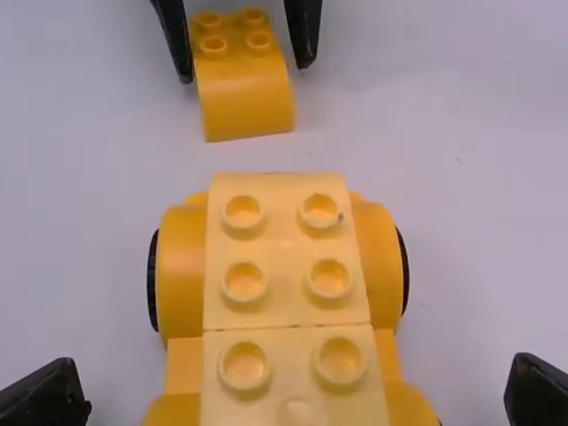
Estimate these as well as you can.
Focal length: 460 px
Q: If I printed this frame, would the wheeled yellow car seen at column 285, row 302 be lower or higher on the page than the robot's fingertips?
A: Higher.
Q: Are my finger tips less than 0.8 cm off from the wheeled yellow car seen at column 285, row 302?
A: No.
